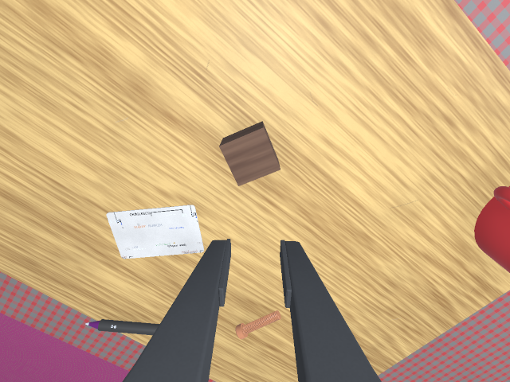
Prompt: What left-right and up-down translation of the end effector aligns it with the bolt located at column 256, row 324, leaving depth alone?
Response: right by 0 centimeters and down by 19 centimeters

Prompt: tcp to the bolt located at column 256, row 324 along the approach axis, how far
Response: 11 centimeters

Prompt: To line the hand up with the marker located at column 124, row 326, how far left or right, and how far up or down?
Response: left by 15 centimeters and down by 20 centimeters

